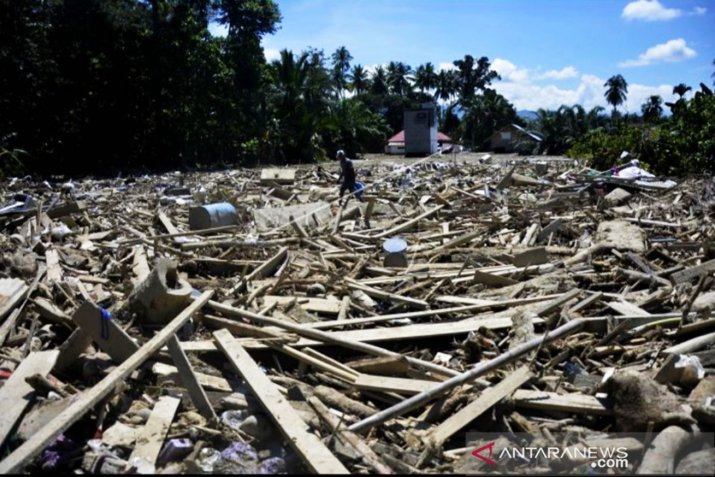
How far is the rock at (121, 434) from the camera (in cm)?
352.9
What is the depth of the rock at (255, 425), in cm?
359.4
